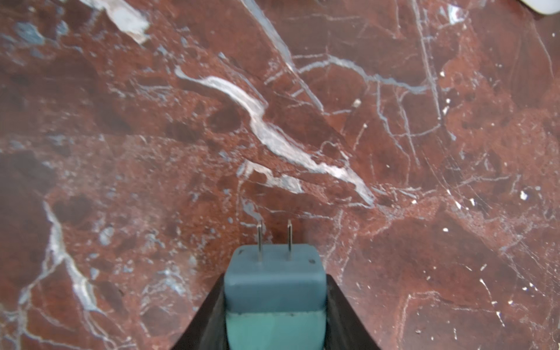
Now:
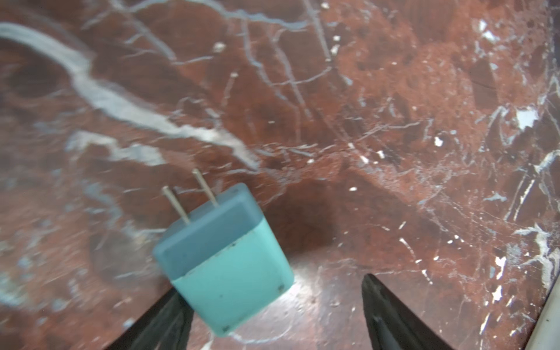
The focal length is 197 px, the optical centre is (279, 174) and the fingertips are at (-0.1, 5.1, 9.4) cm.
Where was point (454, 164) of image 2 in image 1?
[535, 217]
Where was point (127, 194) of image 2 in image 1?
[272, 214]
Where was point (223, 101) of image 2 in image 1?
[354, 146]
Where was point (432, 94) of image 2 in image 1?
[522, 153]
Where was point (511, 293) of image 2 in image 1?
out of view
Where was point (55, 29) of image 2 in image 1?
[246, 83]
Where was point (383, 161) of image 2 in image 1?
[473, 208]
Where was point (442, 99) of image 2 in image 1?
[530, 158]
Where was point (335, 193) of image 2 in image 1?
[430, 232]
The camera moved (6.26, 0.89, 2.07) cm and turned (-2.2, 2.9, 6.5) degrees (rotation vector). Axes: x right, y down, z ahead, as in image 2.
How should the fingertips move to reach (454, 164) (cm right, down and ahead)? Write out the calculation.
In image 1: (535, 217)
Lens distortion: small
Corrected for the turn = (535, 217) rotated by (2.2, -2.9, -6.5) degrees = (511, 180)
Disparity in x = 511 - 454 = 57 px
Pixels from centre = 511 - 279 = 232 px
Depth = (focal length × move right - pixels from centre × move ahead) / disparity = (197 × 6.26 - 232 × 2.07) / 57 = (1233.22 - 480.24) / 57 = 752.98 / 57 = 13.2 cm
Right of the camera = (x - centre x) × depth / focal length = (454 - 279) × 13.2 / 197 = 11.7 cm
Down from the camera = (y - centre y) × depth / focal length = (164 - 174) × 13.2 / 197 = -0.7 cm
Offset = (right, down, depth) - fingertips = (11.7, -0.7, 13.2) - (-0.1, 5.1, 9.4) = (11.8, -5.8, 3.8) cm
Between the fingers? no
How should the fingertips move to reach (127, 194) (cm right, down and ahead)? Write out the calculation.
In image 1: (272, 214)
Lens distortion: small
Corrected for the turn = (272, 214) rotated by (2.2, -2.9, -6.5) degrees = (266, 207)
Disparity in x = 266 - 127 = 139 px
Pixels from centre = 266 - 279 = -13 px
Depth = (focal length × move right - pixels from centre × move ahead) / disparity = (197 × 6.26 - (-13) × 2.07) / 139 = (1233.22 - (-26.91)) / 139 = 1260.13 / 139 = 9.1 cm
Right of the camera = (x - centre x) × depth / focal length = (127 - 279) × 9.1 / 197 = -7.0 cm
Down from the camera = (y - centre y) × depth / focal length = (194 - 174) × 9.1 / 197 = 0.9 cm
Offset = (right, down, depth) - fingertips = (-7.0, 0.9, 9.1) - (-0.1, 5.1, 9.4) = (-6.9, -4.2, -0.3) cm
Between the fingers? no
